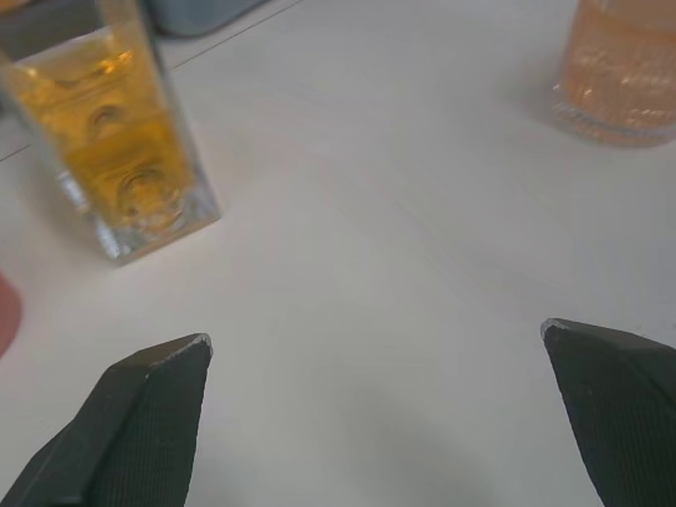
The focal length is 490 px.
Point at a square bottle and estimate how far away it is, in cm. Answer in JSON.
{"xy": [121, 136], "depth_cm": 18.4}
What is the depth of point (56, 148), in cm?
17.3
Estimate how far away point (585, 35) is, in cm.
21.3
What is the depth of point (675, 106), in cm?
21.7
